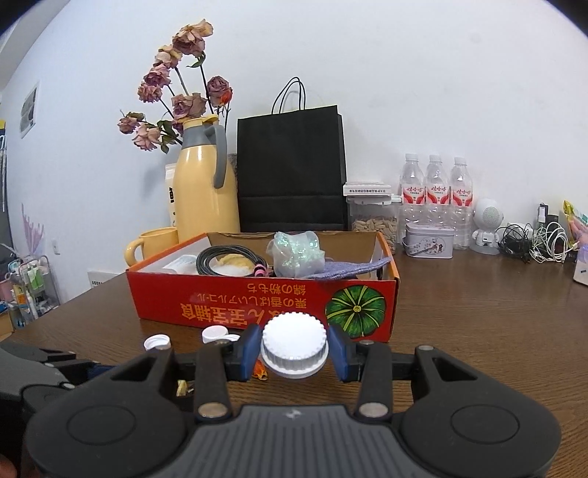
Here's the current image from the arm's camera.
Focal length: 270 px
**Which of these two is further from the camera: the white cap seen at (294, 348), the red box seen at (265, 298)?**
the red box

**Which of these two is further from the camera: pixel (358, 259), pixel (160, 91)?**
pixel (160, 91)

**Which of these two is further from the camera: pixel (404, 291), pixel (336, 464)?**
pixel (404, 291)

**Which of these two is further from the camera: pixel (257, 62), pixel (445, 311)?**
pixel (257, 62)

**I need the actual distance from the red box seen at (265, 298) to the white cap seen at (294, 348), not the on-screen one.**
about 14.6 cm

**Estimate, in the real 3D scene, the distance from pixel (336, 464) to pixel (404, 291).**
about 38.0 cm

